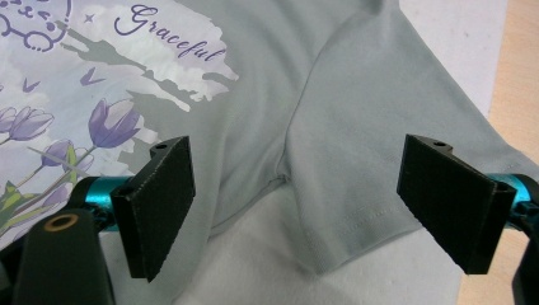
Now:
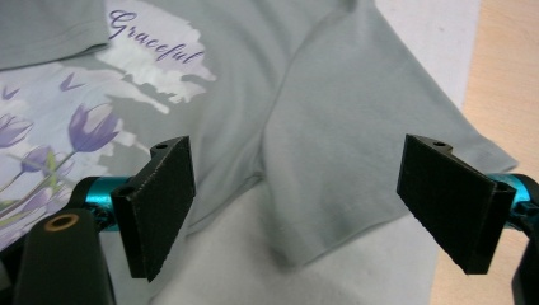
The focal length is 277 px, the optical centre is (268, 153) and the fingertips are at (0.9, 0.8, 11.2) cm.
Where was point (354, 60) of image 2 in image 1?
[377, 63]
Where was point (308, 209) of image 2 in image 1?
[332, 214]
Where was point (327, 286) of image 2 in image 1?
[350, 294]
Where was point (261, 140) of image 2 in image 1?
[285, 142]
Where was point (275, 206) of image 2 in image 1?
[301, 210]
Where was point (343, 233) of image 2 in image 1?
[368, 240]
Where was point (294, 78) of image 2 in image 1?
[317, 79]
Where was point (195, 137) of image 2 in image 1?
[218, 137]
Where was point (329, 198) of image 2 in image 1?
[354, 204]
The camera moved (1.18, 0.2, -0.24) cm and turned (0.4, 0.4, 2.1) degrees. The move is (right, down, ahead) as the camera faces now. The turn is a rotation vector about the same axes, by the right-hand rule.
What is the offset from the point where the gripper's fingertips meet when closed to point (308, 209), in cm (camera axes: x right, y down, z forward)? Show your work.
Same point in image 1: (332, 214)
Lens distortion: small
With the camera's turn undone = (332, 214) rotated by (-0.4, -0.4, -2.1) degrees = (332, 214)
Parallax in x = 332 - 308 = 24 px
Pixels from centre = 332 - 268 = 64 px
Depth = (focal length × move right - pixels from centre × move ahead) / parallax = (277 × 1.18 - 64 × (-0.24)) / 24 = (326.86 - (-15.36)) / 24 = 342.22 / 24 = 14.3 cm
Right of the camera = (x - centre x) × depth / focal length = (308 - 268) × 14.3 / 277 = 2.1 cm
Down from the camera = (y - centre y) × depth / focal length = (209 - 153) × 14.3 / 277 = 2.9 cm
Offset = (right, down, depth) - fingertips = (2.1, 2.9, 14.3) - (0.9, 0.8, 11.2) = (1.2, 2.1, 3.1) cm
Between the fingers? no
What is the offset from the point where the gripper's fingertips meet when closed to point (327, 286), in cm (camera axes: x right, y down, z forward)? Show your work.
Same point in image 1: (350, 294)
Lens distortion: small
With the camera's turn undone = (350, 294) rotated by (-0.4, -0.4, -2.1) degrees = (353, 293)
Parallax in x = 353 - 327 = 26 px
Pixels from centre = 353 - 268 = 85 px
Depth = (focal length × move right - pixels from centre × move ahead) / parallax = (277 × 1.18 - 85 × (-0.24)) / 26 = (326.86 - (-20.4)) / 26 = 347.26 / 26 = 13.4 cm
Right of the camera = (x - centre x) × depth / focal length = (327 - 268) × 13.4 / 277 = 2.9 cm
Down from the camera = (y - centre y) × depth / focal length = (286 - 153) × 13.4 / 277 = 6.4 cm
Offset = (right, down, depth) - fingertips = (2.9, 6.4, 13.4) - (0.9, 0.8, 11.2) = (2.0, 5.6, 2.2) cm
Between the fingers? no
